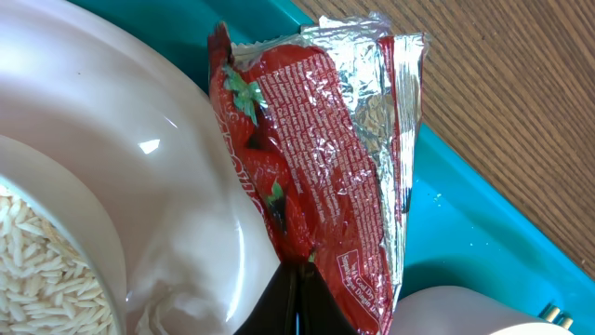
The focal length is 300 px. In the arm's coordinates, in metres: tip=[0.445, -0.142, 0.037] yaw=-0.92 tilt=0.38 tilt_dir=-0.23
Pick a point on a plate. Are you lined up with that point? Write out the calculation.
Plate: at (102, 106)
Spot straight below the gripper: (276, 239)
Gap right in the picture ≈ -0.057 m
Gap up in the picture ≈ 0.051 m
Picture right, in the arm's axes = (cos(yaw), sin(yaw)) = (cos(-0.92), sin(-0.92)) = (0.606, -0.796)
Picture up, in the arm's axes = (-sin(yaw), cos(yaw)) = (0.796, 0.606)
Move = gap right × picture right + gap up × picture up = -0.057 × (0.606, -0.796) + 0.051 × (0.796, 0.606) = (0.006, 0.076) m
Target = tip + move = (0.445, -0.142) + (0.006, 0.076) = (0.451, -0.066) m
Length of the move = √(0.006² + 0.076²) = 0.076 m
Lined up (within 0.02 m)? 0.076 ≥ 0.02, so no
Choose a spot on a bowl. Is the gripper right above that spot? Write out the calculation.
Bowl: at (35, 178)
Spot straight below the gripper: (276, 239)
Gap right in the picture ≈ -0.075 m
Gap up in the picture ≈ 0.030 m
Picture right, in the arm's axes = (cos(yaw), sin(yaw)) = (cos(-0.92), sin(-0.92)) = (0.606, -0.796)
Picture up, in the arm's axes = (-sin(yaw), cos(yaw)) = (0.796, 0.606)
Move = gap right × picture right + gap up × picture up = -0.075 × (0.606, -0.796) + 0.030 × (0.796, 0.606) = (-0.022, 0.078) m
Target = tip + move = (0.445, -0.142) + (-0.022, 0.078) = (0.423, -0.064) m
Length of the move = √((-0.022)² + 0.078²) = 0.081 m
Lined up (within 0.02 m)? 0.081 ≥ 0.02, so no
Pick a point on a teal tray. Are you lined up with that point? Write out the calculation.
Teal tray: at (478, 249)
Spot straight below the gripper: (276, 239)
Gap right in the picture ≈ 0.118 m
Gap up in the picture ≈ -0.027 m
Picture right, in the arm's axes = (cos(yaw), sin(yaw)) = (cos(-0.92), sin(-0.92)) = (0.606, -0.796)
Picture up, in the arm's axes = (-sin(yaw), cos(yaw)) = (0.796, 0.606)
Move = gap right × picture right + gap up × picture up = 0.118 × (0.606, -0.796) + (-0.027) × (0.796, 0.606) = (0.050, -0.110) m
Target = tip + move = (0.445, -0.142) + (0.050, -0.110) = (0.495, -0.252) m
Length of the move = √(0.050² + (-0.110)²) = 0.121 m
Lined up (within 0.02 m)? 0.121 ≥ 0.02, so no
